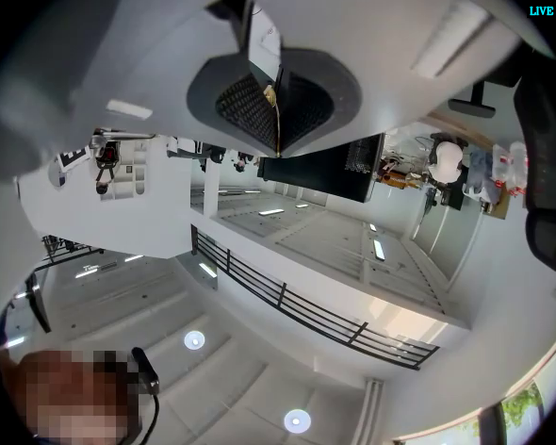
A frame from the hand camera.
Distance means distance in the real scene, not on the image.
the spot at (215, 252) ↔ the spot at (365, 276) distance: 3.68 m.
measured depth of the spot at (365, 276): 2.01 m.
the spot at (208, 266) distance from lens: 6.24 m.
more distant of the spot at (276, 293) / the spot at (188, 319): The spot at (188, 319).
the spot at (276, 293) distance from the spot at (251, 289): 0.70 m.
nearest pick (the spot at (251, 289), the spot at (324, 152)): The spot at (324, 152).
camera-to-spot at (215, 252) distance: 3.81 m.
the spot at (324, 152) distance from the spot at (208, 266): 7.20 m.
